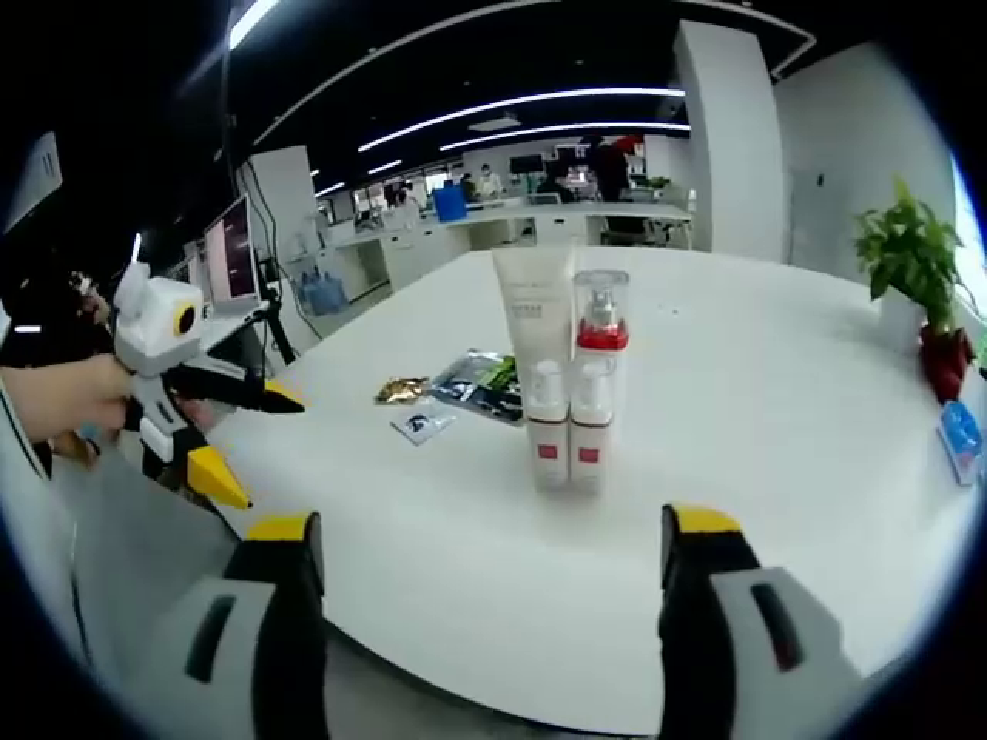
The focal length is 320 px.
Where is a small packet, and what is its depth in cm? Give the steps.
Location: (426, 420)
Endpoints: (404, 433), (442, 407)
Apparent size = sqrt((442 - 404)^2 + (433 - 407)^2) = 46 px
Real size ≈ 5.6 cm
Distance = focal length * real size / apparent size = 320 * 5.6 / 46 = 39.0 cm
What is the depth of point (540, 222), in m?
2.224
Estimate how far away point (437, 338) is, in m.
0.563
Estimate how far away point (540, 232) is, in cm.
224.9
